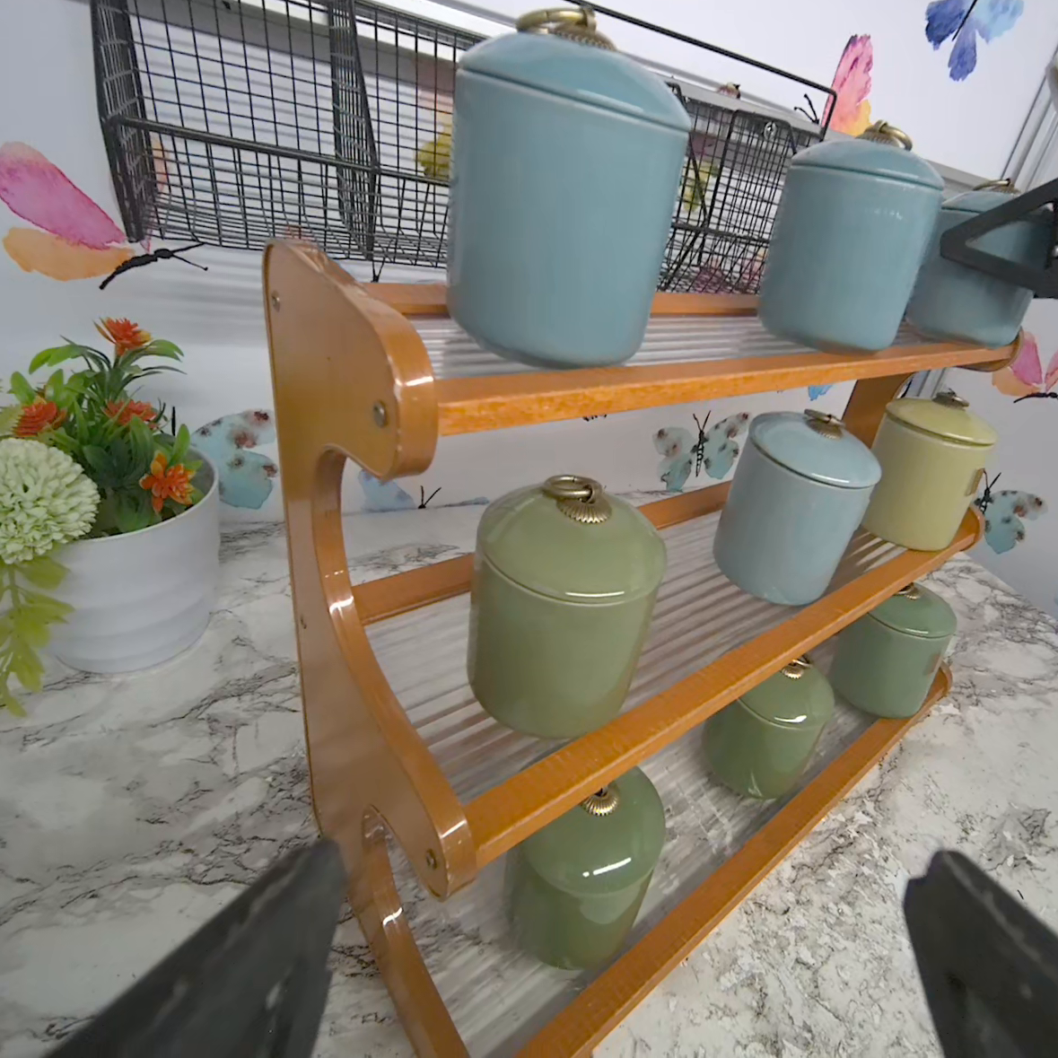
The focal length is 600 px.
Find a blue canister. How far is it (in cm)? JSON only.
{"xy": [572, 125], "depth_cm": 16.8}
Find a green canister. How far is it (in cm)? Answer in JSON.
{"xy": [579, 872], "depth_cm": 26.9}
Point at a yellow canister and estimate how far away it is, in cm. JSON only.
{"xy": [931, 439], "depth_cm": 41.5}
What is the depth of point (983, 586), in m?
0.760
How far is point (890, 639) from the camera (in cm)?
45.8
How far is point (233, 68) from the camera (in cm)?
39.0
